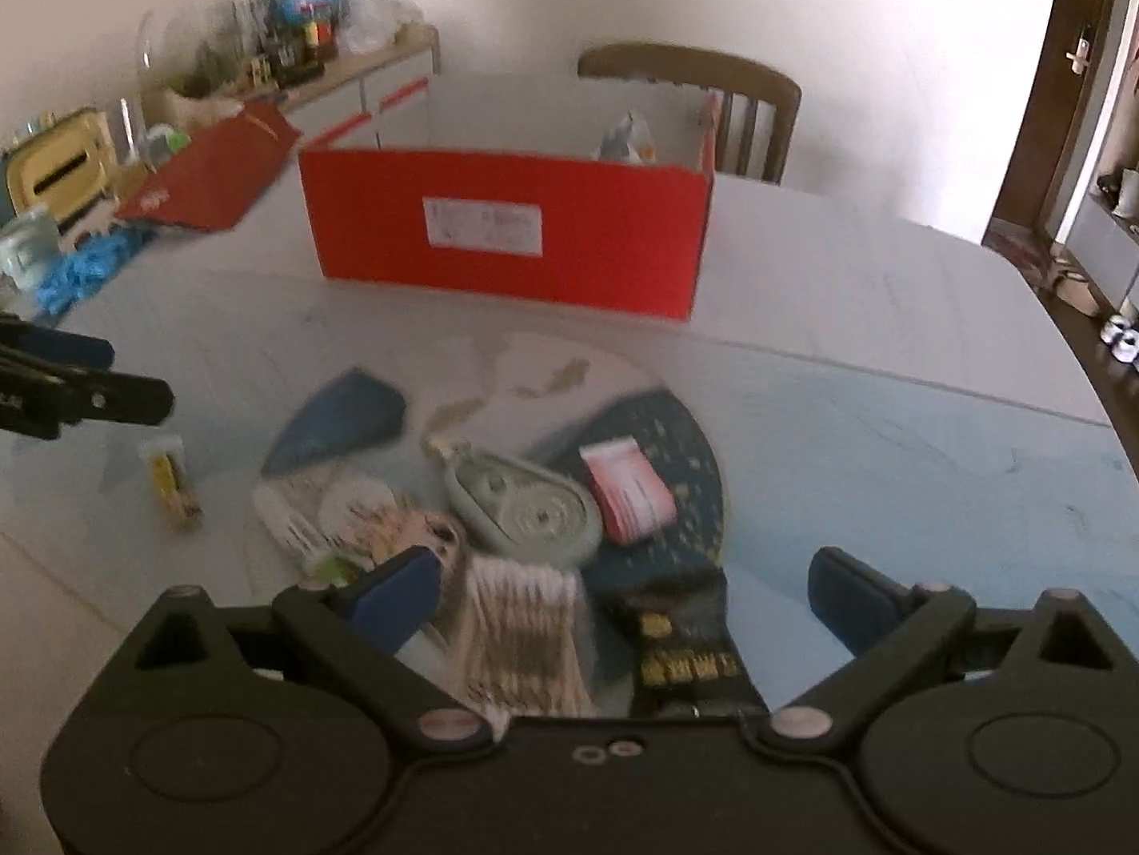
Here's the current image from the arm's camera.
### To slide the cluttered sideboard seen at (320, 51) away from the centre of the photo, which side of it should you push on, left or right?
right

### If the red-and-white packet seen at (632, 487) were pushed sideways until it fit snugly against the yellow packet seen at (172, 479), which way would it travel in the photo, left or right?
left

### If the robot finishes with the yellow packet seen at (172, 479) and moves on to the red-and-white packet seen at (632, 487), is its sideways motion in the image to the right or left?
right

